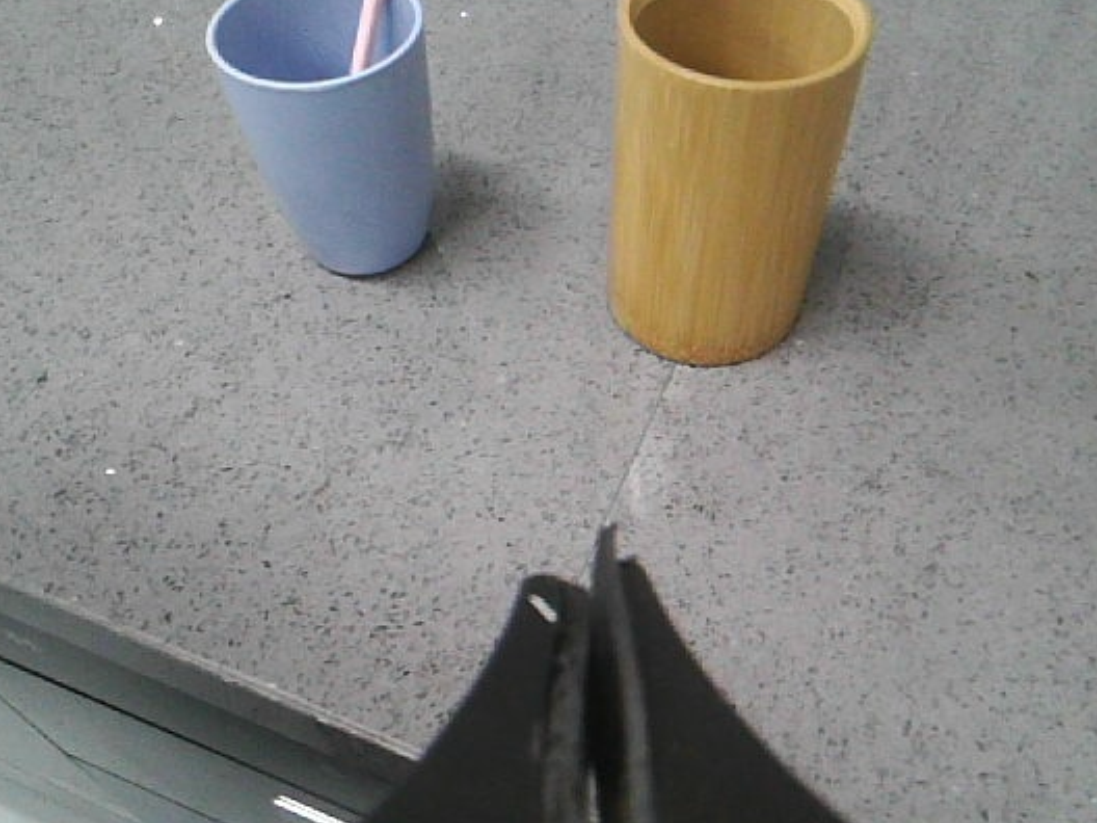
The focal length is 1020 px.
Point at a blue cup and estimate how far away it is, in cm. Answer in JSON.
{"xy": [339, 142], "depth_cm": 37.1}
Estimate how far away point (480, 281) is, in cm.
43.9
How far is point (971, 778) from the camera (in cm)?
30.4
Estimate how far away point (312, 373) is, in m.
0.408
